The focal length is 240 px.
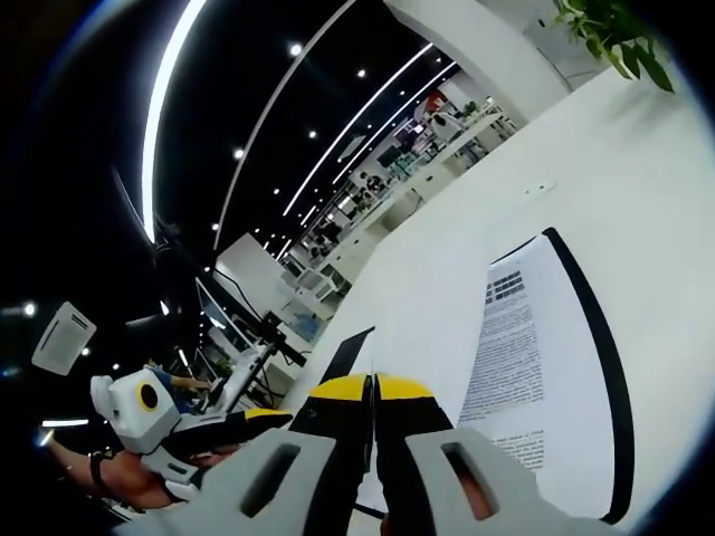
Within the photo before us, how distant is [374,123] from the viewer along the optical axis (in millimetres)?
5393

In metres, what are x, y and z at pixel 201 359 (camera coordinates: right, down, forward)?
(-1.073, 0.558, 1.193)

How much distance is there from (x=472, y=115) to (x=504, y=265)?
5.422m

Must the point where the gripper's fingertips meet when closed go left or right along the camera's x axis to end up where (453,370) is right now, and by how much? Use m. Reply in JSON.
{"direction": "right", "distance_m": 0.083}

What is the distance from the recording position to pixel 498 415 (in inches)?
5.20

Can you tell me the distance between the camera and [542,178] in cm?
32.6

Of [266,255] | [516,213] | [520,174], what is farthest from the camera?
[266,255]

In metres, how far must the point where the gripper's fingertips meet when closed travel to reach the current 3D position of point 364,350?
0.308

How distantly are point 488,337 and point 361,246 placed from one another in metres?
2.562

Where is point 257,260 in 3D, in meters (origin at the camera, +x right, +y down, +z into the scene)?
(-2.298, -0.270, 4.618)

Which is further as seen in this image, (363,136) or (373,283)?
(363,136)

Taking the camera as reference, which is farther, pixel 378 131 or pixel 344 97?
pixel 378 131

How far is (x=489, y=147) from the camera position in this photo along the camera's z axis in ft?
12.229

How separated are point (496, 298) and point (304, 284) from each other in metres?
3.443

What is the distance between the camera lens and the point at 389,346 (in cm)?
35.6

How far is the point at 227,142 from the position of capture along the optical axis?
8.306 feet

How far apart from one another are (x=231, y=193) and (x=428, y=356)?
152.93 inches

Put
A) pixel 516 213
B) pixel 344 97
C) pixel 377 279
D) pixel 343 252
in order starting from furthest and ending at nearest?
1. pixel 344 97
2. pixel 343 252
3. pixel 377 279
4. pixel 516 213

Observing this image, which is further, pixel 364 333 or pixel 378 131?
pixel 378 131

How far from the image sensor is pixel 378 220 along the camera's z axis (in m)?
3.019

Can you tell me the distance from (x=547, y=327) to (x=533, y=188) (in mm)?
314

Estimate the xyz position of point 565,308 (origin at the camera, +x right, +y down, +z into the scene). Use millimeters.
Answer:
(169, 30, 146)

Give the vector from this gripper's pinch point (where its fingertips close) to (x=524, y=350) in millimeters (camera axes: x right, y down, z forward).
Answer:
(128, 2, 33)

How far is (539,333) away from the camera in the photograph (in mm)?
156

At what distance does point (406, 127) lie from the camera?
429.2 centimetres

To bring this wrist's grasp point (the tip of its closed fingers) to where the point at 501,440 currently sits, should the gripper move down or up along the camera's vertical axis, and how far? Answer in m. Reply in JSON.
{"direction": "down", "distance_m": 0.054}

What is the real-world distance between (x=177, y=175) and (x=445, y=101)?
6.854 metres
